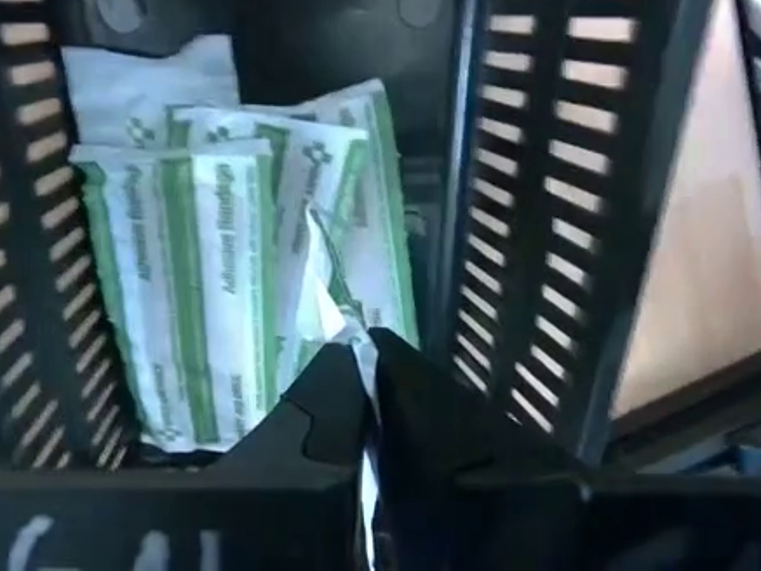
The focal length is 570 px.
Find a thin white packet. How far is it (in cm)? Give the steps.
Location: (124, 86)
Opposite edges: (73, 101), (237, 87)
Size in the image = √((237 - 73)² + (101 - 87)²) = 165 px
Actual size ≈ 3.4 cm
Distance = focal length · actual size / size in the image = 570 · 3.4 / 165 = 11.7 cm
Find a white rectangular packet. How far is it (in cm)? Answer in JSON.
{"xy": [178, 202], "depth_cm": 12.2}
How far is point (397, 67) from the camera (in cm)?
12.7
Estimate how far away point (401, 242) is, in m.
0.14
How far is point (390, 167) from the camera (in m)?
0.13
